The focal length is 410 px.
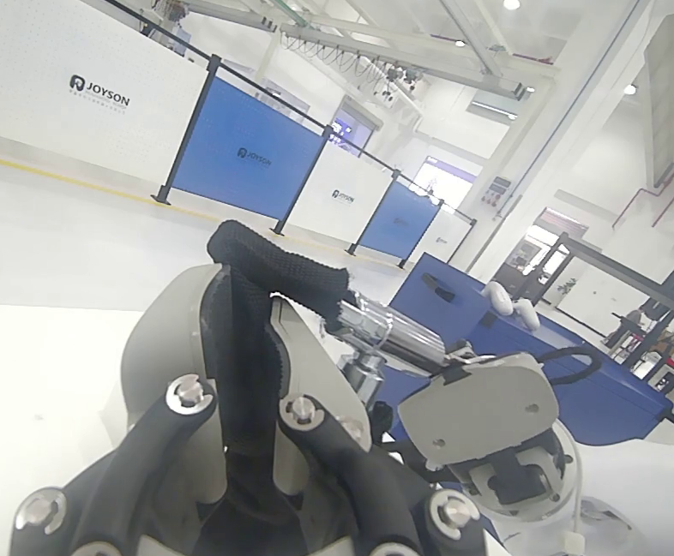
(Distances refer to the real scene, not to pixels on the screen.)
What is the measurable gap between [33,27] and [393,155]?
18.193 feet

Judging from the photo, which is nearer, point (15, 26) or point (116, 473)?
point (116, 473)

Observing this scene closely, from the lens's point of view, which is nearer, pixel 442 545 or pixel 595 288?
pixel 442 545

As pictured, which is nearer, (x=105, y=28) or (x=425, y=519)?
(x=425, y=519)

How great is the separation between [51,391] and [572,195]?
24.874 ft

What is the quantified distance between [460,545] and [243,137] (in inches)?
153.58

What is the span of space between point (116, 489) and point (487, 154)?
7041 mm

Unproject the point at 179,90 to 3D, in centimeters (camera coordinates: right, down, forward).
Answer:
(-122.4, -149.4, 314.3)

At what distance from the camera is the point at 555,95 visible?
489.8 centimetres

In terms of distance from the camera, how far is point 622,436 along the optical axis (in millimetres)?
1040

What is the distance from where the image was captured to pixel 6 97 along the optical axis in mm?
2324

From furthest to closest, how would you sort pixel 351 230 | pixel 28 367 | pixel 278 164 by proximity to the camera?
pixel 351 230
pixel 278 164
pixel 28 367

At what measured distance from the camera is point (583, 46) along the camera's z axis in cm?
478.4

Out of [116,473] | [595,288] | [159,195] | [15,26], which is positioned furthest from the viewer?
[595,288]

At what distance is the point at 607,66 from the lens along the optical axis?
4.666 metres

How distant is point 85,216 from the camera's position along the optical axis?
237.5 cm

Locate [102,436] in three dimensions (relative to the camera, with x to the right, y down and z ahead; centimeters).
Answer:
(-21.7, 14.9, 34.1)

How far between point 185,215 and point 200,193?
10.81 inches

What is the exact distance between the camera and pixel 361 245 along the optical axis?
16.579 ft

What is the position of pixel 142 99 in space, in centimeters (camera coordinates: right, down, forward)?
(-146.2, -137.8, 298.0)

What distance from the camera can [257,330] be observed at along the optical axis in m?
0.127

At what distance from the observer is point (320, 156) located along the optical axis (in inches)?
163.56

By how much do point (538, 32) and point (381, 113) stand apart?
2200 mm
